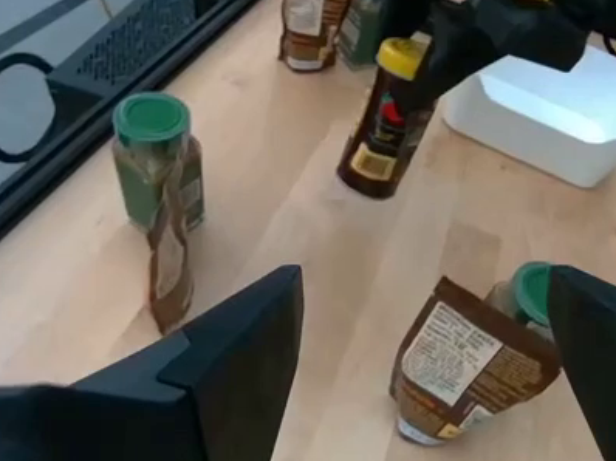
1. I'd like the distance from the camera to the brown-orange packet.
~27.7 centimeters
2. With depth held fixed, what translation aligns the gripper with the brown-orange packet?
right by 3.9 centimeters; down by 12.1 centimeters
